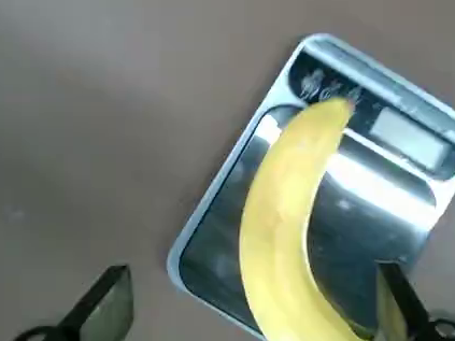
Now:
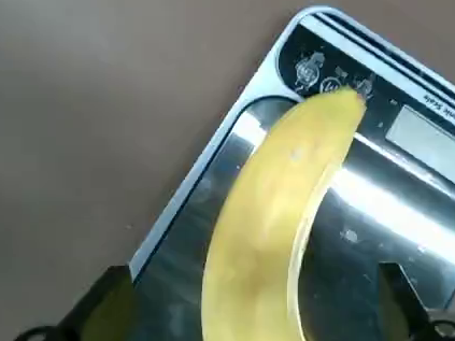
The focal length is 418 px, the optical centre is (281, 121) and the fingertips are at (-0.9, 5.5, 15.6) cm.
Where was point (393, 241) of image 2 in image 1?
[375, 210]
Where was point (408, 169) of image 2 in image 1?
[386, 156]
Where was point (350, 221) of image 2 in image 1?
[342, 193]
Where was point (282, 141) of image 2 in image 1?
[292, 137]
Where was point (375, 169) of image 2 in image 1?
[362, 156]
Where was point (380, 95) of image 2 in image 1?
[367, 99]
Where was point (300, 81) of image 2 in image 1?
[305, 91]
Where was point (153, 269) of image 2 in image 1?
[203, 229]
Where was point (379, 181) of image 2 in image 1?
[364, 165]
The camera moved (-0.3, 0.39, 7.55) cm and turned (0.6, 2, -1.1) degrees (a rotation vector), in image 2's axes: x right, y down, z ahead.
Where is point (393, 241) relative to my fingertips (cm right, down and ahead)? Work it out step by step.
In image 1: (375, 210)
Lens distortion: small
Corrected for the turn = (375, 210) rotated by (-0.6, -2, 1.1) degrees = (358, 216)
Parallax in x = 358 − 393 = -35 px
Pixels from centre = 358 − 281 = 77 px
Depth = (focal length × move right − pixels from centre × move ahead) ÷ parallax = (418 × (-0.3) − 77 × 7.55) ÷ (-35) = (-125.4 − 581.35) ÷ (-35) = -706.75 ÷ (-35) = 20.2 cm
Right of the camera = (x − centre x) × depth ÷ focal length = (393 − 281) × 20.2 ÷ 418 = 5.4 cm
Down from the camera = (y − centre y) × depth ÷ focal length = (241 − 121) × 20.2 ÷ 418 = 5.8 cm
Offset = (right, down, depth) − fingertips = (5.4, 5.8, 20.2) − (-0.9, 5.5, 15.6) = (6.3, 0.3, 4.6) cm
Between the fingers? no
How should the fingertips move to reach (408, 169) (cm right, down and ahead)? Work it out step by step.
In image 1: (386, 156)
Lens distortion: small
Corrected for the turn = (386, 156) rotated by (-0.6, -2, 1.1) degrees = (370, 162)
Parallax in x = 370 − 408 = -38 px
Pixels from centre = 370 − 281 = 89 px
Depth = (focal length × move right − pixels from centre × move ahead) ÷ parallax = (418 × (-0.3) − 89 × 7.55) ÷ (-38) = (-125.4 − 671.95) ÷ (-38) = -797.35 ÷ (-38) = 21.0 cm
Right of the camera = (x − centre x) × depth ÷ focal length = (408 − 281) × 21.0 ÷ 418 = 6.4 cm
Down from the camera = (y − centre y) × depth ÷ focal length = (169 − 121) × 21.0 ÷ 418 = 2.4 cm
Offset = (right, down, depth) − fingertips = (6.4, 2.4, 21.0) − (-0.9, 5.5, 15.6) = (7.3, -3.1, 5.4) cm
Between the fingers? no
